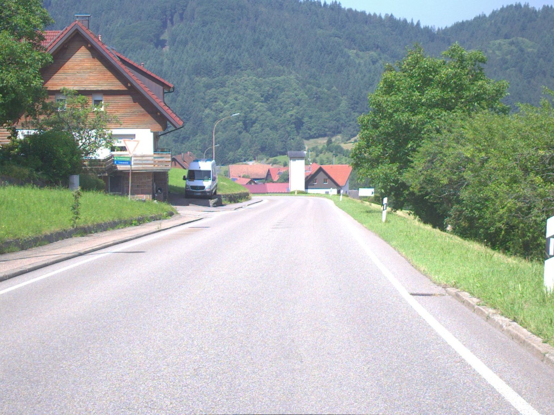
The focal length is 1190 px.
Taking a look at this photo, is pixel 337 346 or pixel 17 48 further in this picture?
pixel 17 48

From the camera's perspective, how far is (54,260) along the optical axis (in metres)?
23.3

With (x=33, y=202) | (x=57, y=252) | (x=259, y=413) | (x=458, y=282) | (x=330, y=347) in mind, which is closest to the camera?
(x=259, y=413)

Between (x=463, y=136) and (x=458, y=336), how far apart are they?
3787 cm

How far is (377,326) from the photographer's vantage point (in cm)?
1298

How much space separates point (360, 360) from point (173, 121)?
67545mm

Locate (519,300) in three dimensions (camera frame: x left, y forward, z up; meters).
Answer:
(-2.74, 13.39, -1.04)

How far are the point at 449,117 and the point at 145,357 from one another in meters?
45.7

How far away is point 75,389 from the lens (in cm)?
899

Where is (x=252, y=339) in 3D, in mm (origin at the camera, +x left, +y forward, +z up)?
(241, 11894, -1312)

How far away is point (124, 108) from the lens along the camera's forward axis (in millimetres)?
76815

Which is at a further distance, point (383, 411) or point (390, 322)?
point (390, 322)

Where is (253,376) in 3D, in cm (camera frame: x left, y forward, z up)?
(19, 956, -135)

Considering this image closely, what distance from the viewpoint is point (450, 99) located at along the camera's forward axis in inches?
2202

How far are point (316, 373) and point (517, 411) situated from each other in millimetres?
2051

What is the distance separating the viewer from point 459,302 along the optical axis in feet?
51.5

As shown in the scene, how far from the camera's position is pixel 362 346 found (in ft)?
37.4

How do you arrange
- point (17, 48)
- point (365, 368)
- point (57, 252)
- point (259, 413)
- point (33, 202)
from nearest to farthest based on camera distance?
point (259, 413) < point (365, 368) < point (57, 252) < point (33, 202) < point (17, 48)

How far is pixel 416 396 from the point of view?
341 inches

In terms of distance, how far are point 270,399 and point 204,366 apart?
1576 millimetres

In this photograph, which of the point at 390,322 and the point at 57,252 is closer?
the point at 390,322

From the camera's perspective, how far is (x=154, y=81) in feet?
249

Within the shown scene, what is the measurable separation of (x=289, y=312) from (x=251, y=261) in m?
9.21
